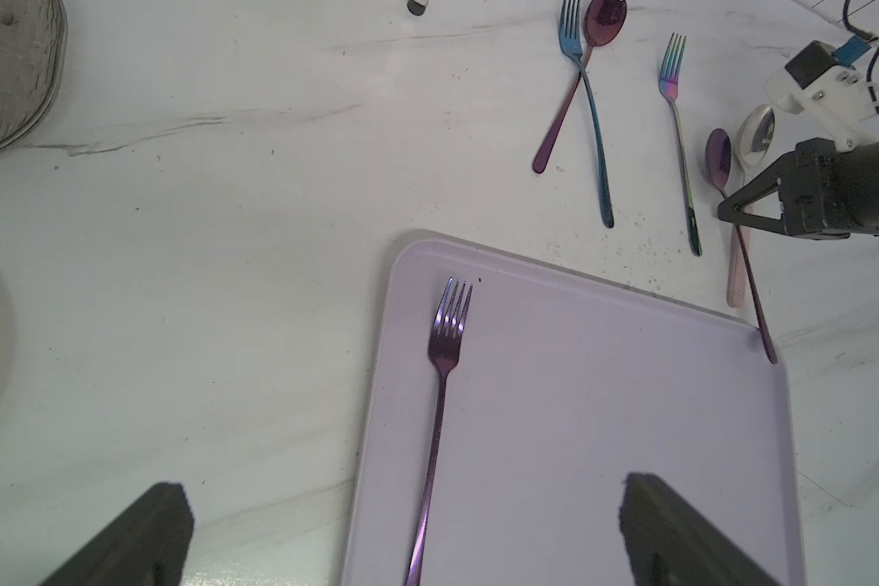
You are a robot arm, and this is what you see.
Which way, and how far, should the hand shift sideways to be centered on the purple fork at (439,417)?
Answer:
4.2 cm to the right.
Quick one: depth of the purple fork at (439,417)?
Answer:
About 30.2 cm from the camera.
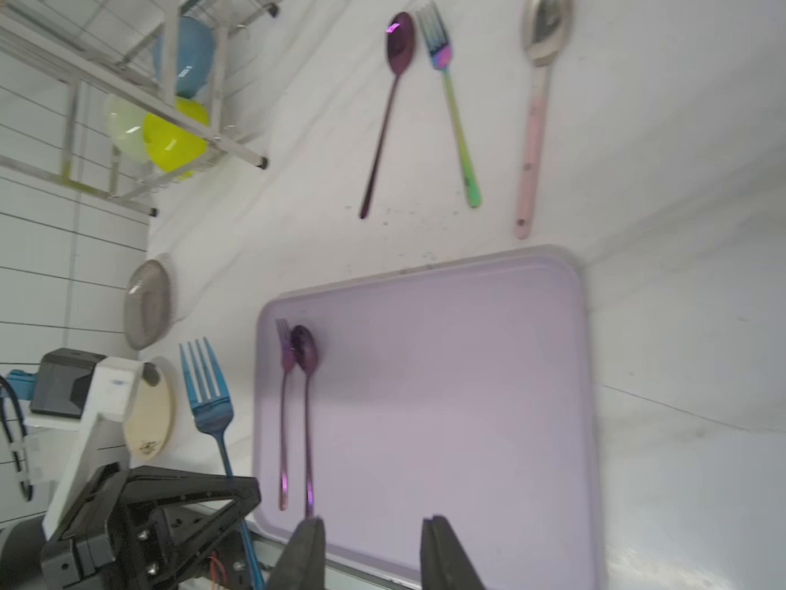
Which way, and how far, should the hand shift sideways to be centered on the rainbow fork at (456,120)?
Answer:
7.7 cm to the right.
Quick one: depth of the rainbow fork at (456,120)?
Answer:
About 39.1 cm from the camera.
